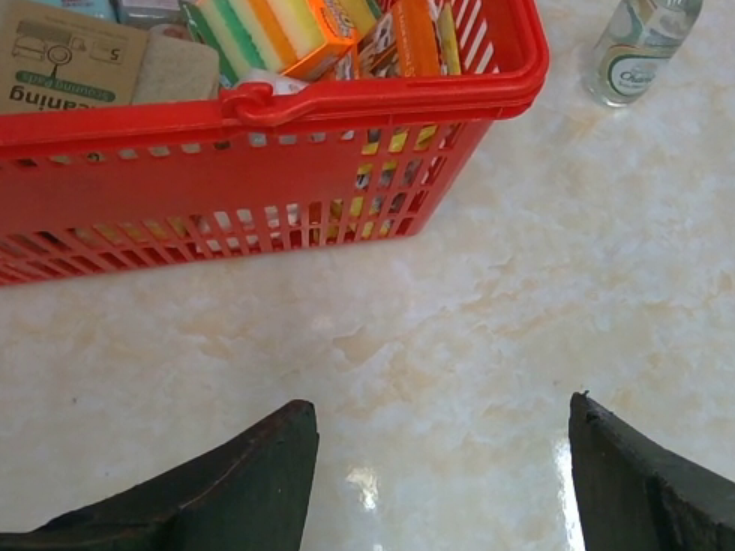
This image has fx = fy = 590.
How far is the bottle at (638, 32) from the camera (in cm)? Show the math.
Actual span ≈ 6.2 cm
Endpoints: (613, 17), (673, 53)
Span in pixels = √((673 - 613)² + (53 - 17)²) = 70 px
Depth = focal length · actual span / span in pixels = 590 · 6.2 / 70 = 52.3 cm
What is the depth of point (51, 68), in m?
0.34
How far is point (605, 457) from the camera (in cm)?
11.4
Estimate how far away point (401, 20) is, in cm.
38.8
